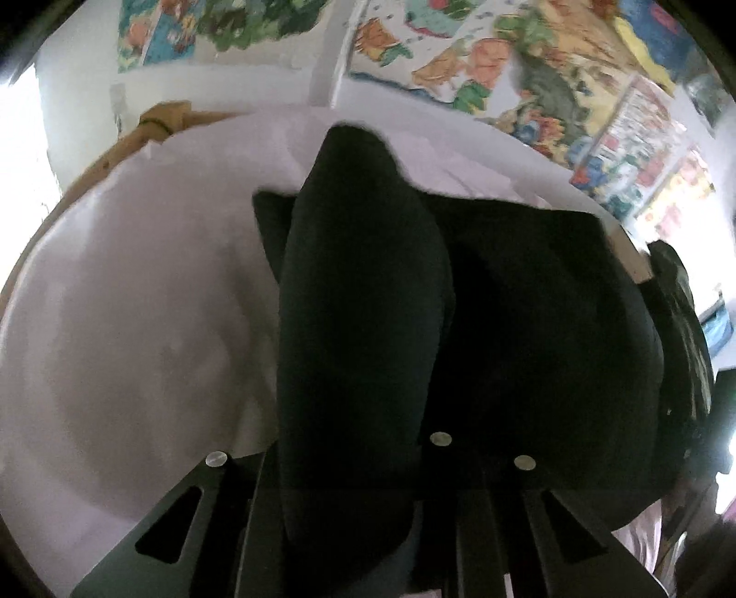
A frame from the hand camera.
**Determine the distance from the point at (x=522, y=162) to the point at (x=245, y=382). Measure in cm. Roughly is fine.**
65 centimeters.

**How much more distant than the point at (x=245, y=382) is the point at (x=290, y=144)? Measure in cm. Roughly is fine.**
13 centimeters.

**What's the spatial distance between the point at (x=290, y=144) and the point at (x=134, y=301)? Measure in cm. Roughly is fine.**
25 centimeters.

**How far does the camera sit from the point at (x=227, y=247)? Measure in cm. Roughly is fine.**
21 centimeters.

